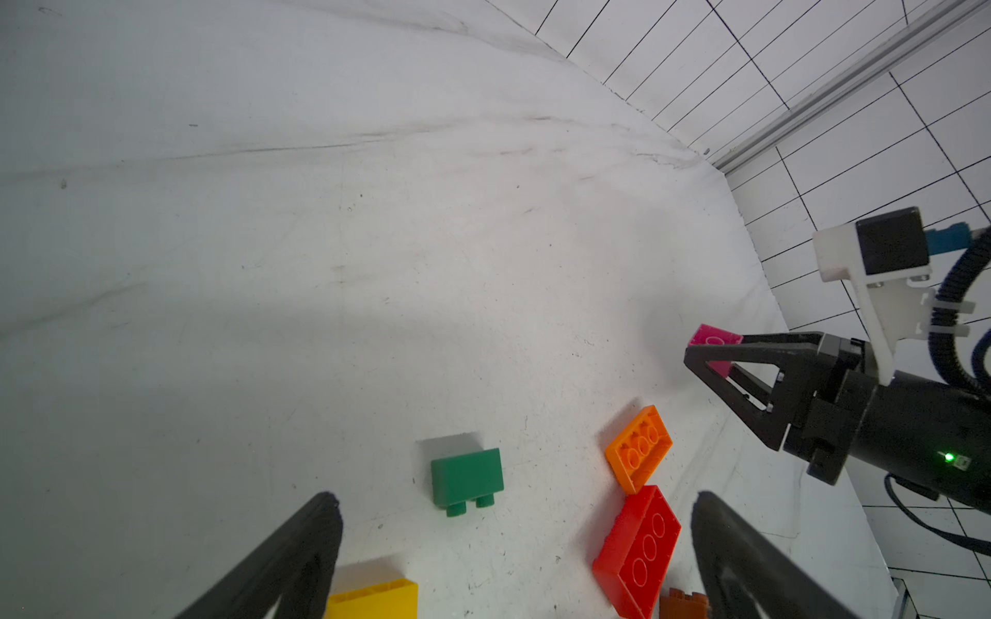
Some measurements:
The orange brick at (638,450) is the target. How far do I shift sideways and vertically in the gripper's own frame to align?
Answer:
Shift 8.9 cm right and 10.8 cm down.
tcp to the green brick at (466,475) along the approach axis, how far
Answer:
The green brick at (466,475) is 5.2 cm ahead.
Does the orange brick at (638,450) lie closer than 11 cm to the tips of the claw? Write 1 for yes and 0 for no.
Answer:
0
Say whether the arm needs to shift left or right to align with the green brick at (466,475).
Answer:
Left, that's it.
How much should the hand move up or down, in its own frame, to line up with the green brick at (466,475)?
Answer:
Shift 5.2 cm down.
